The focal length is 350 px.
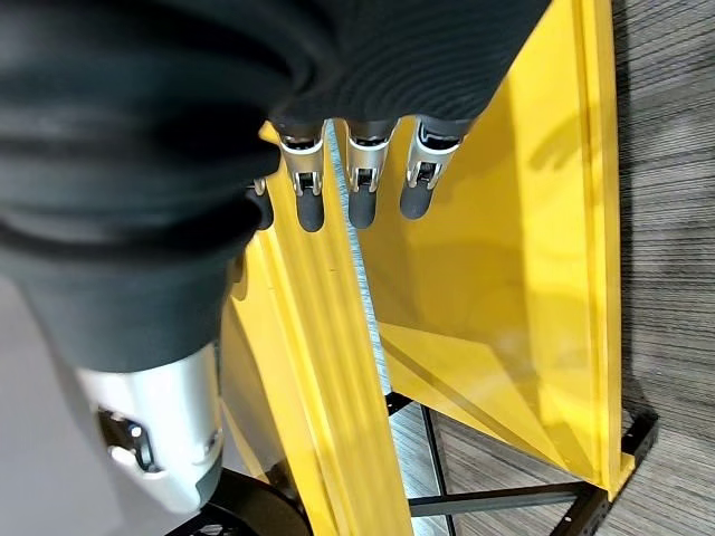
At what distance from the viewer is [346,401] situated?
0.597 ft

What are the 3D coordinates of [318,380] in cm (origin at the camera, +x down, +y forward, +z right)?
(4.7, 17.2, -1.1)

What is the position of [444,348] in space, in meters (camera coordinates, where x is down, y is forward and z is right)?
(0.110, 0.604, 0.177)

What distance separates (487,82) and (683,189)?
0.495 metres

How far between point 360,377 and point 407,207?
0.299ft

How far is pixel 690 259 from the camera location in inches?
16.41

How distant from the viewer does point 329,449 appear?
0.181m

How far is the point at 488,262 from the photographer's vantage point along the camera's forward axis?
18.13 inches

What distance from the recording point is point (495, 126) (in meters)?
0.392

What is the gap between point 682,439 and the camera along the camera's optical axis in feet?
1.555

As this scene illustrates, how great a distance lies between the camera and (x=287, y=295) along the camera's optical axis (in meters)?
0.164

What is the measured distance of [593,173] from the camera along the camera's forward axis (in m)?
0.326

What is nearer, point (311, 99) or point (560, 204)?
point (311, 99)

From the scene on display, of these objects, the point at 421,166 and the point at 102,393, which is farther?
the point at 421,166

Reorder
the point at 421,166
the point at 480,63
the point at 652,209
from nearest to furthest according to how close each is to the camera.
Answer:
the point at 480,63, the point at 421,166, the point at 652,209

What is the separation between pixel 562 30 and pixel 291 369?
0.365 metres

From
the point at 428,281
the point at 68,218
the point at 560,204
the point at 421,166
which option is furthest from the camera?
the point at 428,281

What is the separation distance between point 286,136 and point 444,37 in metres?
0.062

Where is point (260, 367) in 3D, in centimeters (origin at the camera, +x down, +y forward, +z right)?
(6.0, 25.4, -5.8)

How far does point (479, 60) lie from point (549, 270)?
385 mm

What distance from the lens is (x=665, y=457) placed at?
1.633ft

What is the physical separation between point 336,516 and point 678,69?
1.796ft

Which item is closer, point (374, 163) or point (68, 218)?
point (68, 218)
